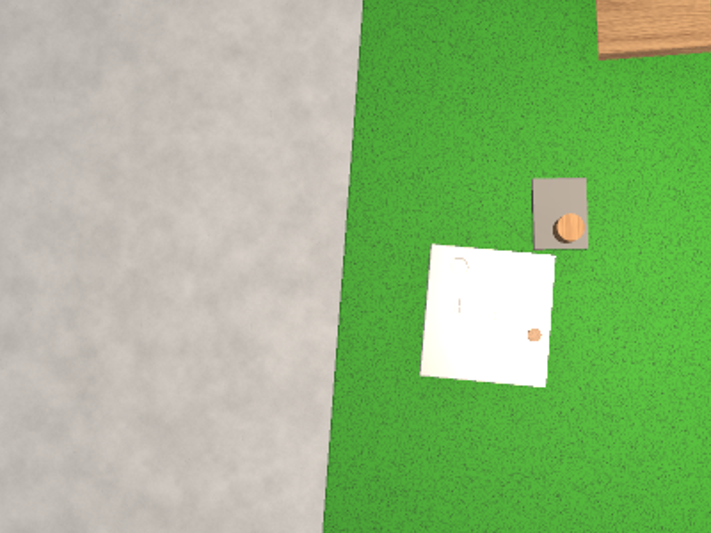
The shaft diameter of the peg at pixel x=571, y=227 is 3.1cm.
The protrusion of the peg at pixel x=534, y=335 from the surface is 0.7cm.
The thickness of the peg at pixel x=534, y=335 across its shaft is 1.6cm.
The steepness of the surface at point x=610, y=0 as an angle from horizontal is 12°.
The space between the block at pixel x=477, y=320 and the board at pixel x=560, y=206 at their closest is 0.7cm.
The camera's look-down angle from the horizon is 86°.
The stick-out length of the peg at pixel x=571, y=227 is 3.3cm.
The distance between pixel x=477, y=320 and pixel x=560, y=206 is 16.4cm.
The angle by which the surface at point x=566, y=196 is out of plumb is 90°.
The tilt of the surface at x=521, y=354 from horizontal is 0°.
